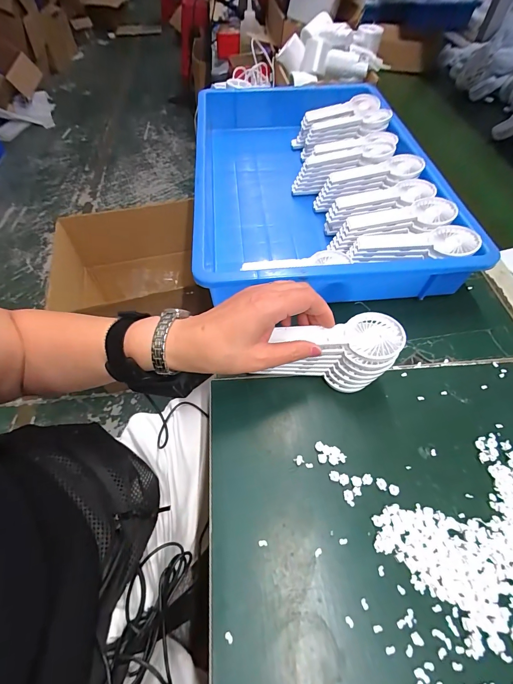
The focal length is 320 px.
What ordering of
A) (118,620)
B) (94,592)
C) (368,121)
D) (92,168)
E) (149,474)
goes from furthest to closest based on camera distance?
(92,168) → (368,121) → (149,474) → (118,620) → (94,592)

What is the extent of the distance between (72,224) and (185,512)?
1.04m

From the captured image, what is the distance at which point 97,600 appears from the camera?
0.898 feet

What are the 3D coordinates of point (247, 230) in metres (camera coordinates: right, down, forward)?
(-0.016, -0.194, 0.556)

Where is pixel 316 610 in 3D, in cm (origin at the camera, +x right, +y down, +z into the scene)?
(4.9, 21.7, 25.7)

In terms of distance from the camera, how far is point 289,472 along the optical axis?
1.037 ft

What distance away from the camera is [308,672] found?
23.7cm

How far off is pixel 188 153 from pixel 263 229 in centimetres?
212.5

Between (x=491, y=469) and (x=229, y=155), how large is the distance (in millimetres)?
722

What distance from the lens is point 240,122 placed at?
732 millimetres

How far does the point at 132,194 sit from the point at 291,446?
212.2 cm

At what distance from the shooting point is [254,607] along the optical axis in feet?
0.85

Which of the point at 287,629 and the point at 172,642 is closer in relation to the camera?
the point at 287,629

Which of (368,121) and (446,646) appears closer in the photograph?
(446,646)

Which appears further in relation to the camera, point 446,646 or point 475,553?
point 475,553

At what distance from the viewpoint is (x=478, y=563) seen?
0.27 meters

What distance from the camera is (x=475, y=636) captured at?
0.817ft

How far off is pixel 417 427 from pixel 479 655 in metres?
0.18

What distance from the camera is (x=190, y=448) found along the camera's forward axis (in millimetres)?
465

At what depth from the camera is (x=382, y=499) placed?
30.1 centimetres

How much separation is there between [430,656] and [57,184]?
258.3 centimetres

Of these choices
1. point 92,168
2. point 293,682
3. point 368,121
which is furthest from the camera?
point 92,168

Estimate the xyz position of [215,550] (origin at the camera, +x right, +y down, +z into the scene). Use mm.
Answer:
(-36, 183, 279)
